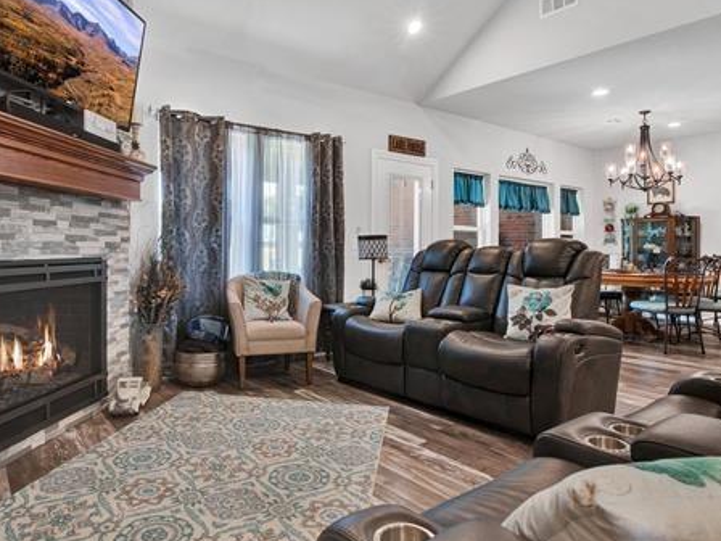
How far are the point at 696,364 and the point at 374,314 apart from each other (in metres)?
3.13

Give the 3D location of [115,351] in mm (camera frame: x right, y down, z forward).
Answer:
(-1706, 562, 3222)

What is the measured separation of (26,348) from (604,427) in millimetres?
2790

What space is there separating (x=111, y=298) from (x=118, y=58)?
5.24 ft

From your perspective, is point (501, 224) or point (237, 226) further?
point (501, 224)

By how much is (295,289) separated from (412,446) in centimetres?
192

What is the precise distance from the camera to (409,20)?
4.39m

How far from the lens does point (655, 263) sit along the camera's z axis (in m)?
7.59

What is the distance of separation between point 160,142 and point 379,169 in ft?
7.79

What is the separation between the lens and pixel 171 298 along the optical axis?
3574mm

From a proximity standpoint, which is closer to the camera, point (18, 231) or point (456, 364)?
point (18, 231)

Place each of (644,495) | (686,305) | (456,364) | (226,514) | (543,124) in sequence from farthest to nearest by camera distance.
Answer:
1. (543,124)
2. (686,305)
3. (456,364)
4. (226,514)
5. (644,495)

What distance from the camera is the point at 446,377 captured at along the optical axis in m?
3.11

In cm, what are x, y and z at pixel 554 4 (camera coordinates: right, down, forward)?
(173, -240, 437)

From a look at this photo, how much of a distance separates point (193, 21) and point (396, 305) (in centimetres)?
280

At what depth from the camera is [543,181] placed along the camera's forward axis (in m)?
7.48

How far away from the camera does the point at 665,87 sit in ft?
17.1

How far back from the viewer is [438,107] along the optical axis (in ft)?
19.0

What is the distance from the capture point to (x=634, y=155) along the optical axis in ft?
19.4

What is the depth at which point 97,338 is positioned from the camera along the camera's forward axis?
3.05 m

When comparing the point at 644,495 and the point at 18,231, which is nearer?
the point at 644,495

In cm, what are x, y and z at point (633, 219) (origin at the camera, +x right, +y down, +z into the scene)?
(421, -81, 784)

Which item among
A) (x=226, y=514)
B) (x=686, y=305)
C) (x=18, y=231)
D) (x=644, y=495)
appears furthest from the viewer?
(x=686, y=305)
